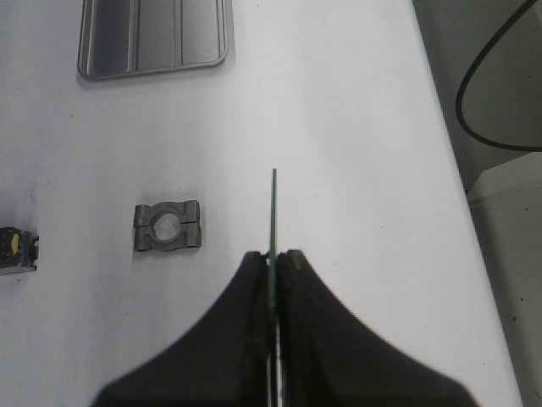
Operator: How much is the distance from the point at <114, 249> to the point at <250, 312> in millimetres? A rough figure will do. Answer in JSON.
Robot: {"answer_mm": 291}
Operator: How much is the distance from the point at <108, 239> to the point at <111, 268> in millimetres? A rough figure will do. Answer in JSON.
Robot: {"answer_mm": 24}
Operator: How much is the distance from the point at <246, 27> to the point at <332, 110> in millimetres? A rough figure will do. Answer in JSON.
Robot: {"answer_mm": 125}
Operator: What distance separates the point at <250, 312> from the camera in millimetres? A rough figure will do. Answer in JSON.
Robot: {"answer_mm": 83}
